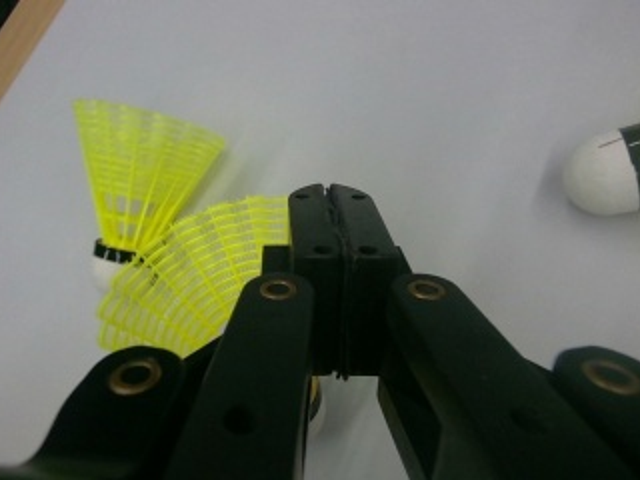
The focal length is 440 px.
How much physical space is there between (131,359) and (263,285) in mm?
26

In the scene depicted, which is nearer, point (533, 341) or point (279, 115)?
point (533, 341)

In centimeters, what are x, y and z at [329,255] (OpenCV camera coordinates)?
(0.2, 0.3, 8.9)

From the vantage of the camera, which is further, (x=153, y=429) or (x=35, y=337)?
(x=35, y=337)

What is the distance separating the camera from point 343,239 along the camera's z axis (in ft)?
0.321

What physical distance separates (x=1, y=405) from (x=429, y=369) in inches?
8.97

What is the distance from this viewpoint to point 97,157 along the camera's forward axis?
0.545 feet

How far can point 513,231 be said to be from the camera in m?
0.161

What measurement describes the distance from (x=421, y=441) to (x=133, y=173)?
143mm

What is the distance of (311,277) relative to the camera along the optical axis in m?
0.088

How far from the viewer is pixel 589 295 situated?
0.484ft

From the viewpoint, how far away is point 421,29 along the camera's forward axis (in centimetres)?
20.1

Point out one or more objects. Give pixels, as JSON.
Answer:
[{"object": "yellow shuttlecock", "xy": [191, 279]}]

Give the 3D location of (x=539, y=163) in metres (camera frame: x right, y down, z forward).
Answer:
(0.081, -0.029, 0.166)

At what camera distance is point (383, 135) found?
0.619 ft

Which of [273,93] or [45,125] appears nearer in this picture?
[273,93]

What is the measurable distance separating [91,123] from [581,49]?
0.194 m

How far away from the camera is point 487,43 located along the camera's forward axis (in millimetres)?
189
